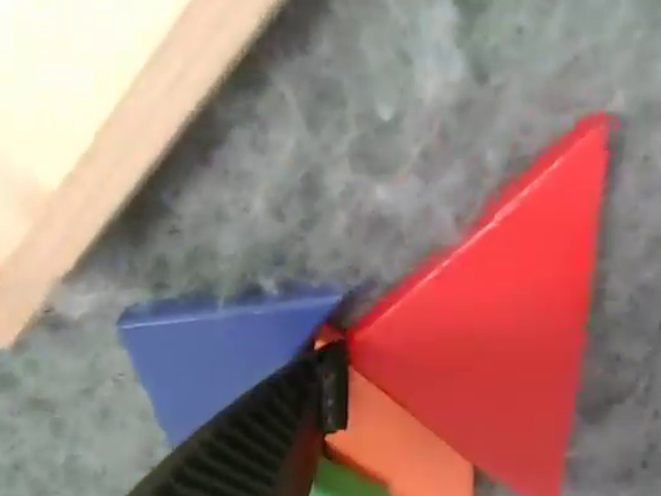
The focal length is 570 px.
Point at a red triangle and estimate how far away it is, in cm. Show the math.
Pixel: (476, 345)
Edge pixels: (400, 286), (587, 316)
Span in pixels = sqrt((587 - 400)^2 + (316 - 286)^2) = 189 px
Physical span ≈ 3.6 cm
Depth = focal length * physical span / span in pixels = 570 * 3.6 / 189 = 10.9 cm
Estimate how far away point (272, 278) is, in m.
0.118
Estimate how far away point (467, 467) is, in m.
0.130
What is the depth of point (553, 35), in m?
0.094
